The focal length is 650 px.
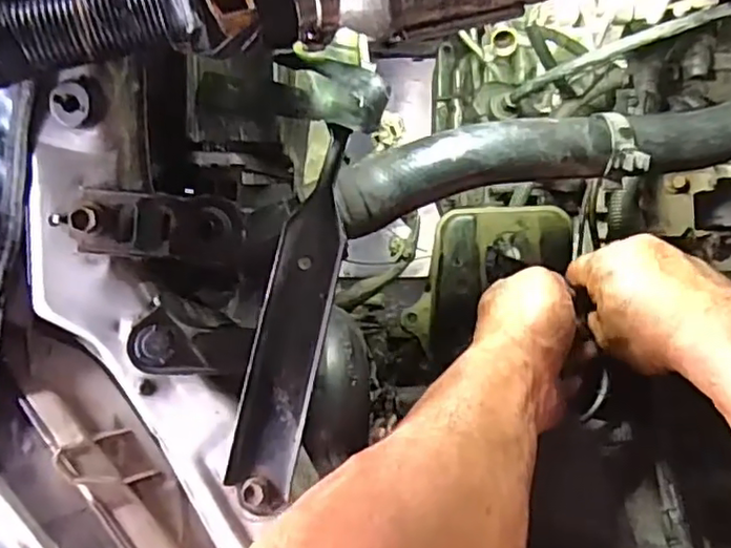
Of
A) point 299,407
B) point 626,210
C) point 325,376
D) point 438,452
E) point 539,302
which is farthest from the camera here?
point 626,210

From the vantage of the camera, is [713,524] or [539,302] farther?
[713,524]

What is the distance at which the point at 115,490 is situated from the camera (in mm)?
331

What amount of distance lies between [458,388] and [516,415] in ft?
0.110

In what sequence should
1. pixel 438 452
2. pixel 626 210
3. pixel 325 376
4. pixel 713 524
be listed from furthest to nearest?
pixel 626 210, pixel 713 524, pixel 325 376, pixel 438 452

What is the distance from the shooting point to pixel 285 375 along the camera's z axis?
1.042 ft

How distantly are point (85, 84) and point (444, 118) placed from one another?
56.3 cm

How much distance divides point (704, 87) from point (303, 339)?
467 millimetres

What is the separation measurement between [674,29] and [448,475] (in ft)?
1.113

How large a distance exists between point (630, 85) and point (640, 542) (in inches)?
14.39

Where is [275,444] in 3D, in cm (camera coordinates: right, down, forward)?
(-4.2, 8.0, 31.0)

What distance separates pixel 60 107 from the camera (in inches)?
11.94

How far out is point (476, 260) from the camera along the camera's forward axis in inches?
19.85

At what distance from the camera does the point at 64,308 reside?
328 mm

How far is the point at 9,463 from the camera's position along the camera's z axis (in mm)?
338

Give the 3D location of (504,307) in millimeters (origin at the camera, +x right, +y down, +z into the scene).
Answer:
(85, 20, 395)

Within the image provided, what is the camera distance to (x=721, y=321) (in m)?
0.346

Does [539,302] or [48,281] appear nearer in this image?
[48,281]

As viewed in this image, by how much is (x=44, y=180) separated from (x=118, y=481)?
15.2cm

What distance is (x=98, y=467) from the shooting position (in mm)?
332

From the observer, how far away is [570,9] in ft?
1.517

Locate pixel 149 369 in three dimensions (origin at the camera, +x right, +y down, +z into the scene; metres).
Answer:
(-0.102, 0.045, 0.316)

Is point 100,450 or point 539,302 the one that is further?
point 539,302
